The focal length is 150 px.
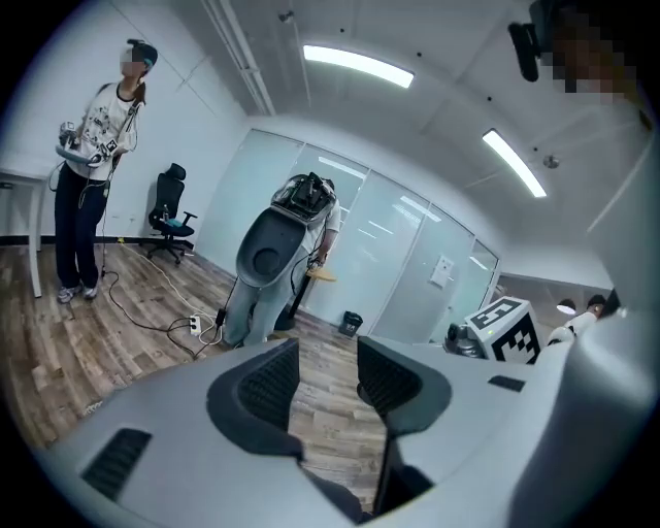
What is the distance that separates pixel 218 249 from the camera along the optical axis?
2.115 m

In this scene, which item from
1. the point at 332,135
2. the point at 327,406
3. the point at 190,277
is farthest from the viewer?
the point at 332,135

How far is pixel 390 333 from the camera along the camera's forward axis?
2.183 m

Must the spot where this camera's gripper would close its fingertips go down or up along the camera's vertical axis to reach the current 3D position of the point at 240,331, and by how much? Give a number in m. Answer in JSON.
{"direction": "down", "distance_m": 0.448}

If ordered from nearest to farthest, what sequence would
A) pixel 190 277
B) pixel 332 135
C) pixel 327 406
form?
pixel 327 406
pixel 190 277
pixel 332 135

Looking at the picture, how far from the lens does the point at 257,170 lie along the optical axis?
201.7cm

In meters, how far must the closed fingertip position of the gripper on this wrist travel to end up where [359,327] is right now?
2.300

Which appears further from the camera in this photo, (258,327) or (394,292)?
(394,292)

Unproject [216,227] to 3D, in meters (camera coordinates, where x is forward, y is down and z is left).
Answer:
(2.087, -0.570, 1.763)

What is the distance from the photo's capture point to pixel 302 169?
2.017m

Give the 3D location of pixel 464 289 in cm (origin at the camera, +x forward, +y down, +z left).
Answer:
(211.7, 43.4, -229.8)

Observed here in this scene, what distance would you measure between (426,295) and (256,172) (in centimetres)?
319.6

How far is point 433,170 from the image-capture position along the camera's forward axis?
6.506 feet

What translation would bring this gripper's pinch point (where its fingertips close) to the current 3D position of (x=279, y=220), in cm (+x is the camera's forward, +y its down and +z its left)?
(71.0, -29.5, 27.7)

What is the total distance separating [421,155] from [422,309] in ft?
8.092

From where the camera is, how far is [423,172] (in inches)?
78.52

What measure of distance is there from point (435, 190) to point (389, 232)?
1087 millimetres

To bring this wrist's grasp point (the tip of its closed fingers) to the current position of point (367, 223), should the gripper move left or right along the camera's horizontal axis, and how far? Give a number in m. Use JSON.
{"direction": "right", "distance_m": 0.531}

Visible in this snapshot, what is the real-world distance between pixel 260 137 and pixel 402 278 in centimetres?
313.6

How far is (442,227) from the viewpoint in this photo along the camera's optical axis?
206.1 cm

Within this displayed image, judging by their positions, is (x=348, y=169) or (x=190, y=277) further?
(x=348, y=169)

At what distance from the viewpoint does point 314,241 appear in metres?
0.959

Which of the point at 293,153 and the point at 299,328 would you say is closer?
the point at 299,328

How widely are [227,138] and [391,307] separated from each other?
3.665 metres

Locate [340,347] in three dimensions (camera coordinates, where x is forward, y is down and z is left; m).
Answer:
(1.674, 0.971, -0.140)

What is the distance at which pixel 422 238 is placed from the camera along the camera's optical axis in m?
2.080

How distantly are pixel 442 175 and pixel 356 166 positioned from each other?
1.454 meters
